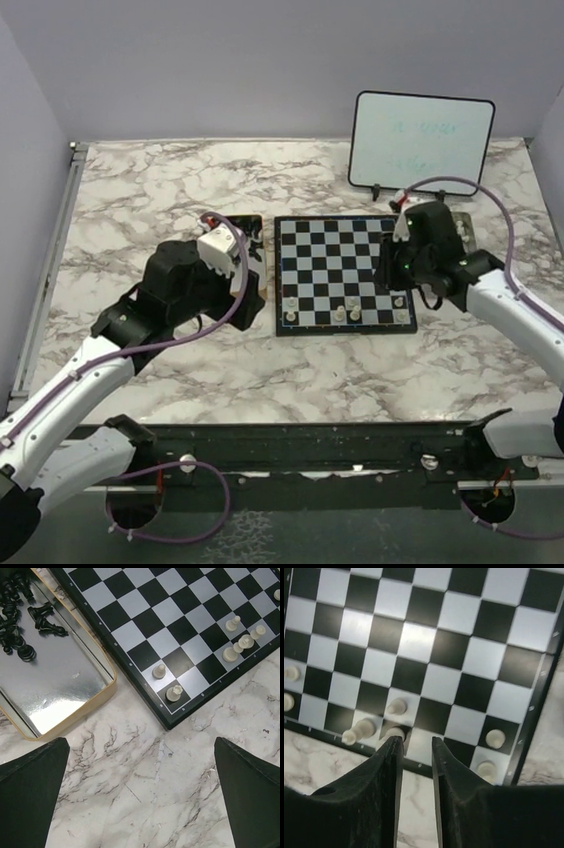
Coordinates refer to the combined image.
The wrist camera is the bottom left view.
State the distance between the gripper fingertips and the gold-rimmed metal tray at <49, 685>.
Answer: Roughly 20.4 centimetres
